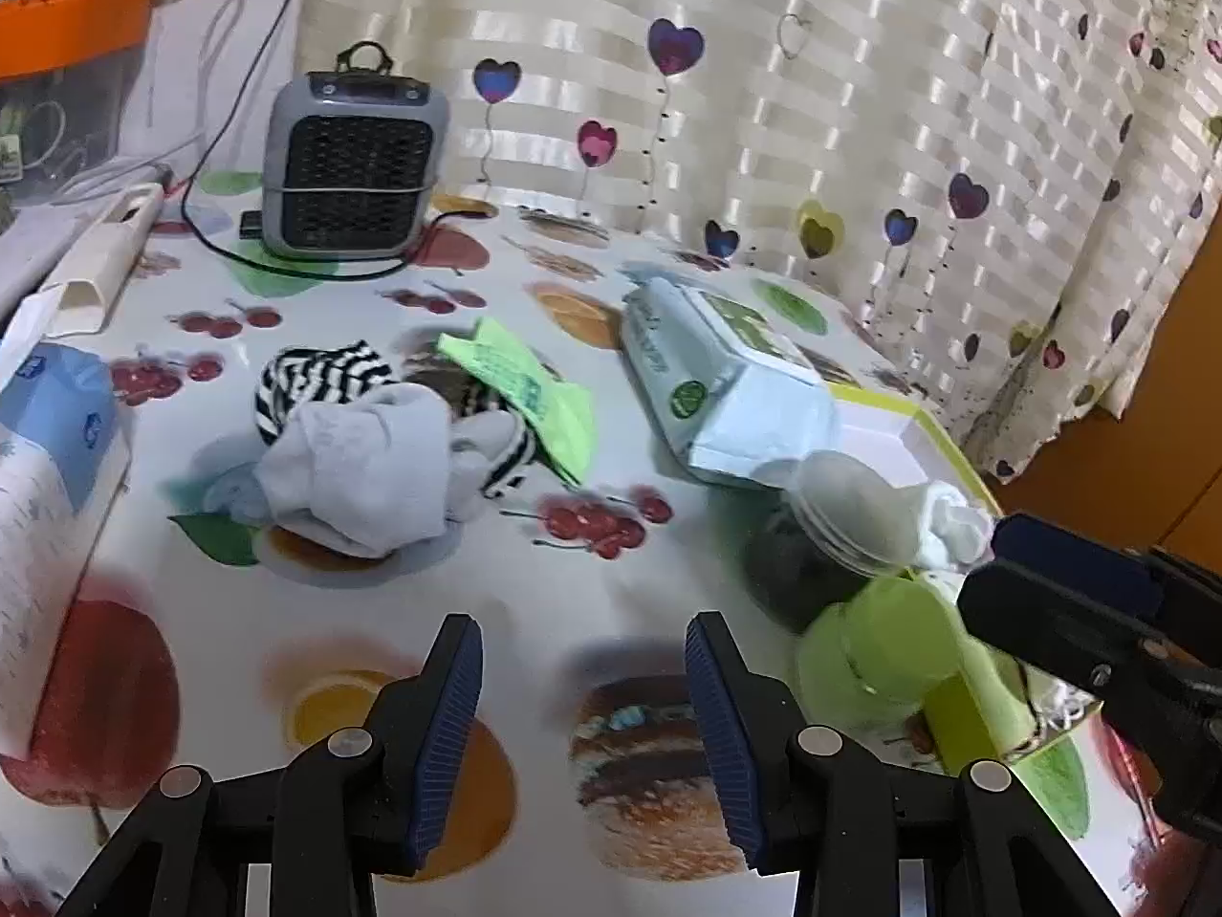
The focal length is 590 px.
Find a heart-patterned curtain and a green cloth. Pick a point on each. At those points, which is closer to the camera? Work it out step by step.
Heart-patterned curtain: pixel (774, 66), depth ~ 48.0 cm
Green cloth: pixel (531, 392), depth ~ 26.1 cm
Depths: 26.1 < 48.0
Closer: green cloth
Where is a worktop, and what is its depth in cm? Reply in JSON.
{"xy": [355, 610], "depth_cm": 20.1}
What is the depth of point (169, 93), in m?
0.42
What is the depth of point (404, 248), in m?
0.39
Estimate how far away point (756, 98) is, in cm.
51.1
